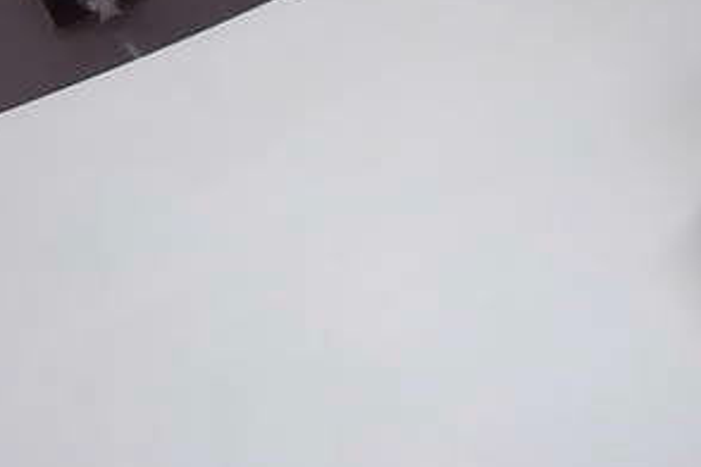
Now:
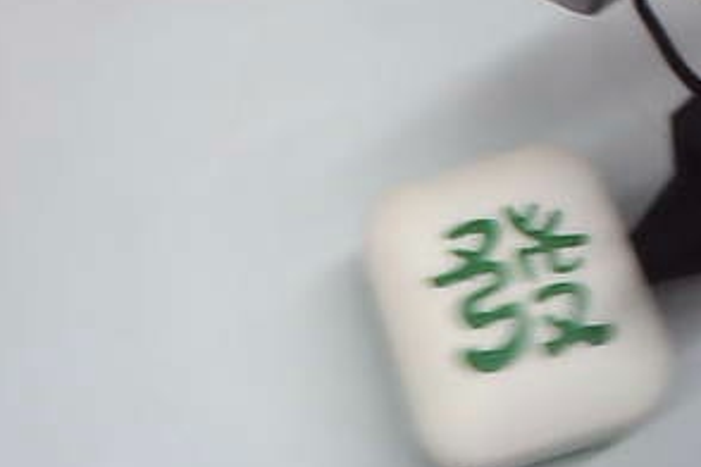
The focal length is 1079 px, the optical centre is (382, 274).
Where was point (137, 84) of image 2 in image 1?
[234, 248]
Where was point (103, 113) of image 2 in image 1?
[202, 277]
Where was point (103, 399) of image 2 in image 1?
out of view
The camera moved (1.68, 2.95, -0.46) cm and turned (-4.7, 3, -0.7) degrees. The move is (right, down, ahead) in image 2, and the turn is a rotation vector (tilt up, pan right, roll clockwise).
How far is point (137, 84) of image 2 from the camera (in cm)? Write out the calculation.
In image 1: (234, 248)
Lens distortion: small
Without the rotation = (234, 248) rotated by (4.7, -3, 0.7) degrees = (176, 156)
Parallax in y = 156 - 84 = 72 px
Pixels from centre = 156 - 274 = -118 px
Depth = (focal length * move down - pixels from centre * move ahead) / parallax = (1079 * 2.95 - (-118) * (-0.46)) / 72 = (3183.05 - 54.28) / 72 = 3128.77 / 72 = 43.5 cm
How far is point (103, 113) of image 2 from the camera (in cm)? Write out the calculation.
In image 1: (202, 277)
Lens distortion: small
Without the rotation = (202, 277) rotated by (4.7, -3, 0.7) degrees = (143, 185)
Parallax in y = 185 - 113 = 72 px
Pixels from centre = 185 - 274 = -89 px
Depth = (focal length * move down - pixels from centre * move ahead) / parallax = (1079 * 2.95 - (-89) * (-0.46)) / 72 = (3183.05 - 40.94) / 72 = 3142.11 / 72 = 43.6 cm
